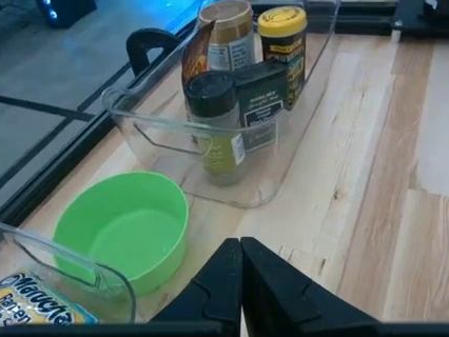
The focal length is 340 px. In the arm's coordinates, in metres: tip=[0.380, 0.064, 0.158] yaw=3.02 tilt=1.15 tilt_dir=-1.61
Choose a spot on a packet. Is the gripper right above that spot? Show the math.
Packet: pixel (21, 301)
Going straight down, the gripper lands: below the picture
Gap right in the picture ≈ -0.139 m
Gap up in the picture ≈ 0.032 m
Picture right, in the arm's axes = (cos(yaw), sin(yaw)) = (cos(3.02), sin(3.02)) = (-0.993, 0.121)
Picture up, in the arm's axes = (-sin(yaw), cos(yaw)) = (-0.121, -0.993)
Move = gap right × picture right + gap up × picture up = -0.139 × (-0.993, 0.121) + 0.032 × (-0.121, -0.993) = (0.134, -0.049) m
Goal = tip + move = (0.380, 0.064) + (0.134, -0.049) = (0.514, 0.015) m
Length of the move = √(0.134² + (-0.049)²) = 0.143 m
Lined up (within 0.02 m)? 0.143 ≥ 0.02, so no
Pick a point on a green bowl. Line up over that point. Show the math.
Green bowl: pixel (121, 225)
Going straight down, the gripper lands: below the picture
Gap right in the picture ≈ -0.131 m
Gap up in the picture ≈ 0.155 m
Picture right, in the arm's axes = (cos(yaw), sin(yaw)) = (cos(3.02), sin(3.02)) = (-0.993, 0.121)
Picture up, in the arm's axes = (-sin(yaw), cos(yaw)) = (-0.121, -0.993)
Move = gap right × picture right + gap up × picture up = -0.131 × (-0.993, 0.121) + 0.155 × (-0.121, -0.993) = (0.111, -0.170) m
Goal = tip + move = (0.380, 0.064) + (0.111, -0.170) = (0.491, -0.106) m
Length of the move = √(0.111² + (-0.170)²) = 0.203 m
Lined up to begin with (within 0.02 m)? 0.203 ≥ 0.02, so no
